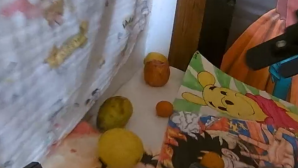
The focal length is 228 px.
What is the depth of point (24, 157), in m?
0.20
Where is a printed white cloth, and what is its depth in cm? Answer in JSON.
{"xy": [6, 18], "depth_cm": 13.5}
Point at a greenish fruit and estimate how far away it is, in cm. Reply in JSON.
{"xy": [114, 112], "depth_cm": 35.4}
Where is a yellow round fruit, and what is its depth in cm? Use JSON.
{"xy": [121, 149], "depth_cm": 28.1}
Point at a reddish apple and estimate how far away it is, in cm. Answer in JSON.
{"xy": [156, 73], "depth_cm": 51.1}
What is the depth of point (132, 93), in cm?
49.2
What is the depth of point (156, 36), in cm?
60.3
